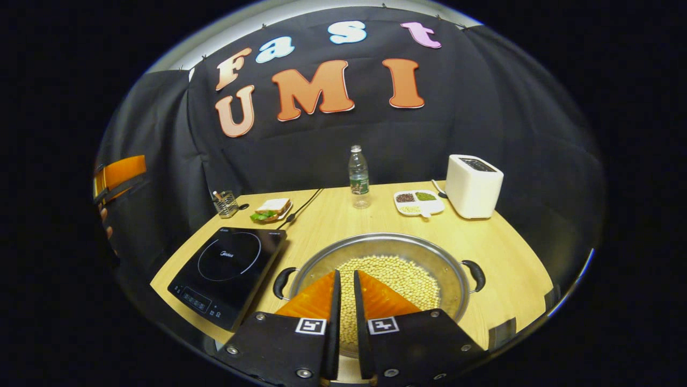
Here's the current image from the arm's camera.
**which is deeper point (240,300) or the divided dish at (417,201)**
divided dish at (417,201)

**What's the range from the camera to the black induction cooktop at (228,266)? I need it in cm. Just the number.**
26.7

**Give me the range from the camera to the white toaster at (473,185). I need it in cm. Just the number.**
33.6

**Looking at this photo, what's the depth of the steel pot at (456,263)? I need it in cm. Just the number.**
20.1

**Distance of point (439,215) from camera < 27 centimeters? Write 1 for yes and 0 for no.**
0

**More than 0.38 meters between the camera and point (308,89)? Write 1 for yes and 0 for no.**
1

